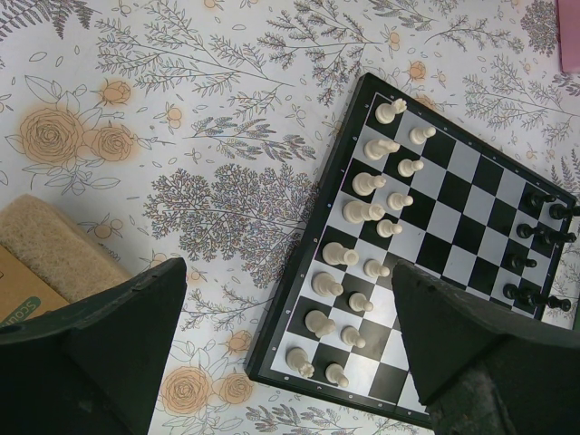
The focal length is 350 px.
From the camera's viewpoint, the closer of point (316, 254) and point (471, 127) is point (316, 254).
From the camera's viewpoint, the closer of point (367, 257) and point (516, 220) is point (367, 257).
From the camera's viewpoint, the closer of point (97, 151) and point (516, 106) is point (97, 151).
